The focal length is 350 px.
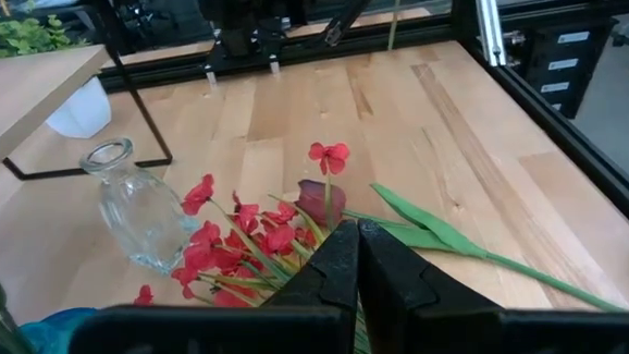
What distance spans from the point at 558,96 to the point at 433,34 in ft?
0.88

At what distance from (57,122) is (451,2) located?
630mm

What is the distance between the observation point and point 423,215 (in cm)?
29.2

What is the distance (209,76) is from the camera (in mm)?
573

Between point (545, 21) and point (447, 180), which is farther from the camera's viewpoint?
point (545, 21)

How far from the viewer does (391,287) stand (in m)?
0.07

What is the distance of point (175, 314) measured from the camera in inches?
1.40

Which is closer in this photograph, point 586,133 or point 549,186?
point 549,186

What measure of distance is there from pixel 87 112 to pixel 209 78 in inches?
7.26

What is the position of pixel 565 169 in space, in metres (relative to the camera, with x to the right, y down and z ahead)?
(0.240, -0.007, 0.335)

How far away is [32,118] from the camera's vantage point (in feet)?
0.78

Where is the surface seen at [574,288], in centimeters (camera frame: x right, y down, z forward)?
(18.4, 7.9, 24.9)

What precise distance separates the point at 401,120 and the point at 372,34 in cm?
24.4

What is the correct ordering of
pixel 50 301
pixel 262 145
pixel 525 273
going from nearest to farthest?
pixel 525 273 < pixel 50 301 < pixel 262 145

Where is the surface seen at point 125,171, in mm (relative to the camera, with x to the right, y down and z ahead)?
(-143, -4, 264)

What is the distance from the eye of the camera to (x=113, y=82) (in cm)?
60.4

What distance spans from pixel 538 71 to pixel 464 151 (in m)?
0.36

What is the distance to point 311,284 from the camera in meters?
0.07

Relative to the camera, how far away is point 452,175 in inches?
13.65

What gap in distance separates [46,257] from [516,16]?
713mm

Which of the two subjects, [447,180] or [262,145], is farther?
[262,145]

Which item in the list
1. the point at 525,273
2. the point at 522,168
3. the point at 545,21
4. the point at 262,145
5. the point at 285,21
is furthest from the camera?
the point at 285,21

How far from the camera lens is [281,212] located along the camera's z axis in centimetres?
30.4
